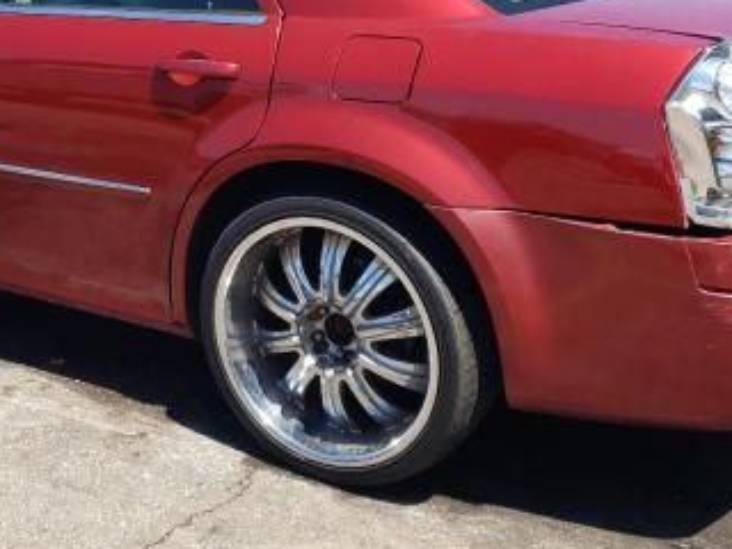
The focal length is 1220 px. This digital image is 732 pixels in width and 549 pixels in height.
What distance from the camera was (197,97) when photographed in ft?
10.3

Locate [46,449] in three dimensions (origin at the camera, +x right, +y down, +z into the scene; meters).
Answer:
(-0.88, 0.48, 3.35)

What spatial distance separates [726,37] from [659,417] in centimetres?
86

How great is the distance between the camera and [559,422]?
3707 mm

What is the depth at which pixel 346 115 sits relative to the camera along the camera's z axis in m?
2.93

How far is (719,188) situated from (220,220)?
126cm

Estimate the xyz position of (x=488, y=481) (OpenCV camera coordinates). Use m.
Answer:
(0.32, 0.54, 3.32)

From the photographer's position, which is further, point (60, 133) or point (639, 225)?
point (60, 133)

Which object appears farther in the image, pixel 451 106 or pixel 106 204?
pixel 106 204

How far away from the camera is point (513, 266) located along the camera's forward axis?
9.27 ft

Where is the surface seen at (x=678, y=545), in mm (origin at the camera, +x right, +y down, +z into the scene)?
(728, 633, 3051)

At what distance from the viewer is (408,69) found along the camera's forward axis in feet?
9.49

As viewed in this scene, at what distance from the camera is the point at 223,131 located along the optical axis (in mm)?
3090

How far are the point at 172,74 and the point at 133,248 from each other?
0.52 m

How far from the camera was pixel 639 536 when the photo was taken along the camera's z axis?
3.08 m

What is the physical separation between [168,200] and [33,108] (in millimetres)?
518

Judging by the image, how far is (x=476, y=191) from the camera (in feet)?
9.23

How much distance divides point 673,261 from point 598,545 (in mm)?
760

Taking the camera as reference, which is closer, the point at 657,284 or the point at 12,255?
the point at 657,284

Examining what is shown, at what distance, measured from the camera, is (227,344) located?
3289 millimetres

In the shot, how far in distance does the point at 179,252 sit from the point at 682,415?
133cm
